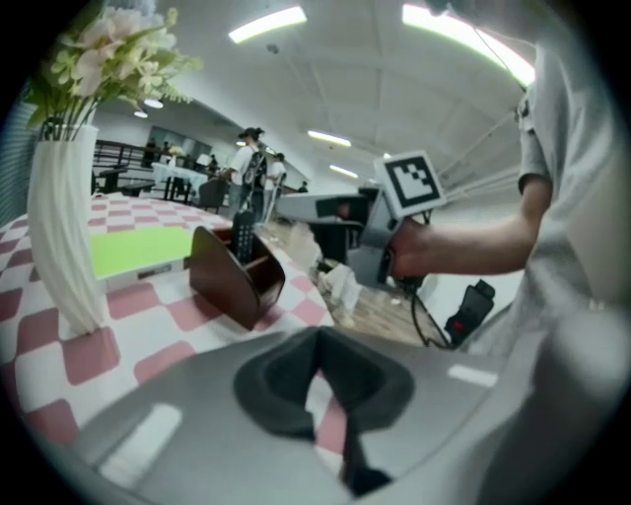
(1) Give me the depth of the marker cube at <410, 182>. Give it in mm. Answer in JSON.
Solution: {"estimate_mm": 128}
(2) When you look at this photo, can you tell me which of the two, the spot at pixel <368, 209> or the spot at pixel <378, 309>, is positioned farther away from the camera that took it? Answer in JSON.
Solution: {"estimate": "spot at pixel <378, 309>"}
(3) Which is the far one, the spot at pixel <385, 244> or the spot at pixel <335, 230>? Answer in JSON.
Solution: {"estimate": "spot at pixel <335, 230>"}
(4) What's the as-the-crow-flies distance from the marker cube at <410, 182> to the spot at pixel <368, 209>? Give it in mm. Answer in JSON.
Solution: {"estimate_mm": 52}
